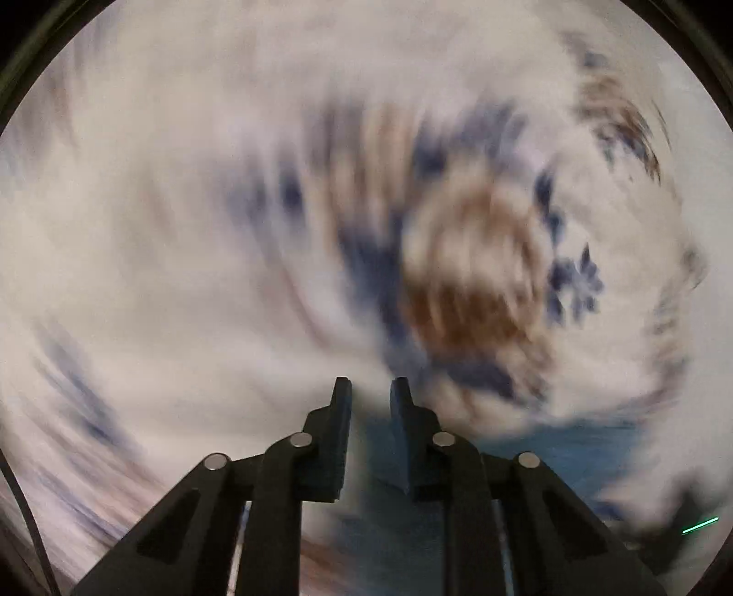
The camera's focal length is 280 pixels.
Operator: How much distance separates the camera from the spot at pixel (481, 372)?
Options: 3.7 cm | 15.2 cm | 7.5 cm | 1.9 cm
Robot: 15.2 cm
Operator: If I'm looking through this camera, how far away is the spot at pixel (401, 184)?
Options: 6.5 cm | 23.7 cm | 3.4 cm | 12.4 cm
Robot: 12.4 cm
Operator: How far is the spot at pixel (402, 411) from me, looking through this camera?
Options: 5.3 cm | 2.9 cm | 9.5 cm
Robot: 9.5 cm
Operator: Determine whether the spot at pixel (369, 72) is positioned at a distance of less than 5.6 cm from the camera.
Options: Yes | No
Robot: No
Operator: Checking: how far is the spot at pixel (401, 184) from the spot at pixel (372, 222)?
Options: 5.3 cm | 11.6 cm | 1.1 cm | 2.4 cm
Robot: 2.4 cm
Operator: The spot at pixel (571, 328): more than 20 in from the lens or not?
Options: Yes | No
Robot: No
